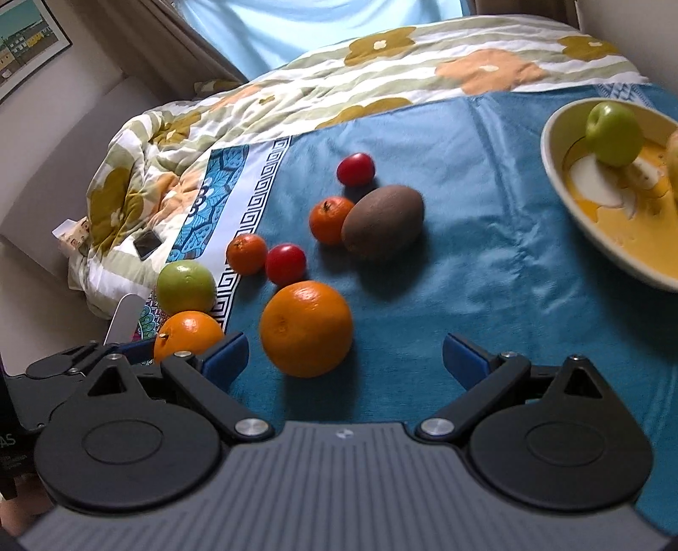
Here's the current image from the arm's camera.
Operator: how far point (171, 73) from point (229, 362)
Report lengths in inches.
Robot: 72.3 in
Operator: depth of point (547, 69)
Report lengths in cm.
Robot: 57.1 cm
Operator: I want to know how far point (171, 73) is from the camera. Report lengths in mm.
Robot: 1316 mm
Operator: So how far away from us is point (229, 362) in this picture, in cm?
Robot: 10.9 cm
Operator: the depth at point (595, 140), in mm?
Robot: 172 mm
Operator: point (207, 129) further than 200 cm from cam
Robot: no
